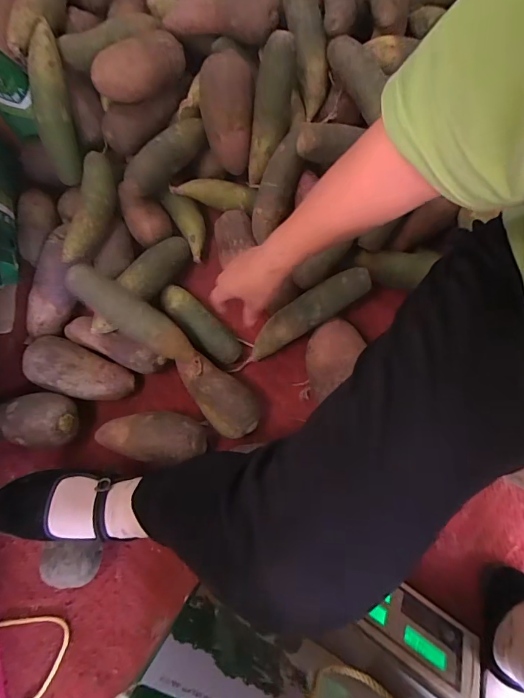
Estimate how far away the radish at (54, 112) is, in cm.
65.1
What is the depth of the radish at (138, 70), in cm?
64.1
